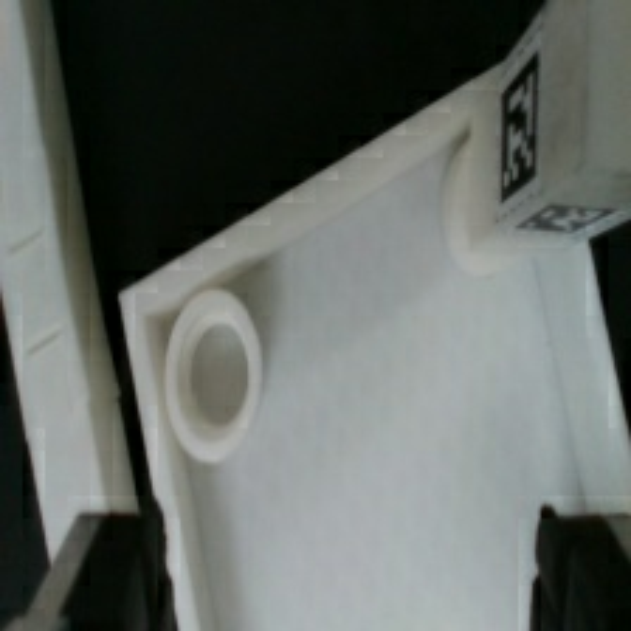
Input: farther from camera: the point at 443,32 than the point at 519,74?
Output: yes
Input: Quick one: depth of the point at 21,178? (in inches)
Output: roughly 5.9 in
Input: The point at 576,542 or the point at 201,226, which one's closer?
Output: the point at 576,542
Input: Let me know the depth of the point at 207,561. (in inches)
Output: roughly 6.9 in
Input: Tell me the distance from the camera to the point at 85,432. (in inches)
Output: roughly 5.9 in
Input: how far is it the point at 207,561 to the point at 85,432
(in inches)
Output: roughly 2.1 in
